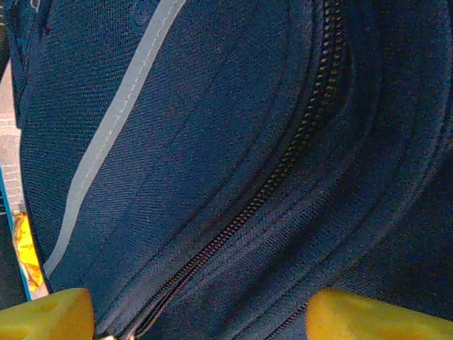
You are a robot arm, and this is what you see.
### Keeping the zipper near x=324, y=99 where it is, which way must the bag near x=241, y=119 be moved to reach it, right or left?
right

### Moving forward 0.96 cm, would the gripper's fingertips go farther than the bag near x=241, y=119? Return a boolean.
false

